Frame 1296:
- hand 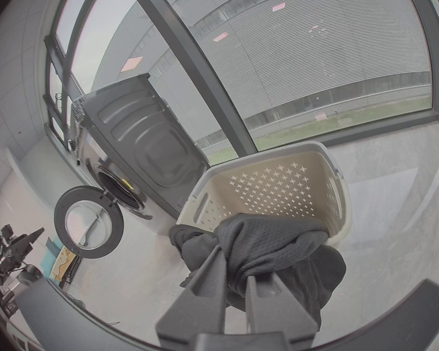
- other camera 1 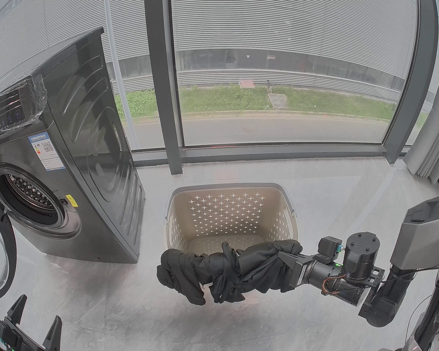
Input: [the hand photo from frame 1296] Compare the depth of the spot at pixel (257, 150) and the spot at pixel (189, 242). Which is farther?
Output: spot at pixel (257, 150)
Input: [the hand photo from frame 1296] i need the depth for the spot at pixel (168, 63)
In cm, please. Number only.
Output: 71.6
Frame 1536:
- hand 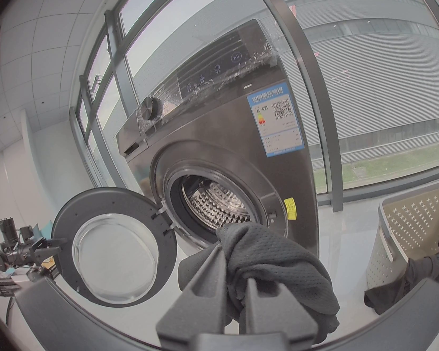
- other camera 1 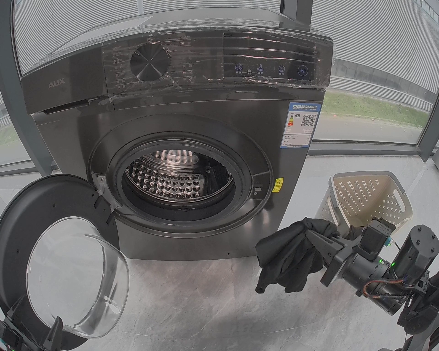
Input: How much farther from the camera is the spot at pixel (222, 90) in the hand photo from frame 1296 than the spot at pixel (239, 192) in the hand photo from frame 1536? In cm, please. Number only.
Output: 42.8
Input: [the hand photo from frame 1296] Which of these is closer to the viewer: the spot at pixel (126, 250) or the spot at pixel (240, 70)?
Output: spot at pixel (240, 70)
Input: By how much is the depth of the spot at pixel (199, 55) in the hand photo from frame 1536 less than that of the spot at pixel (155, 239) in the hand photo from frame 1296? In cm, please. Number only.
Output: 78.1
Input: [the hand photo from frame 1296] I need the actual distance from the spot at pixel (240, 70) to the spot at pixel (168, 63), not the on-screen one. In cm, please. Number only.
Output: 48.0
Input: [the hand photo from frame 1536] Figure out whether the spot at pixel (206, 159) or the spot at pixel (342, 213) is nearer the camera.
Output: spot at pixel (206, 159)
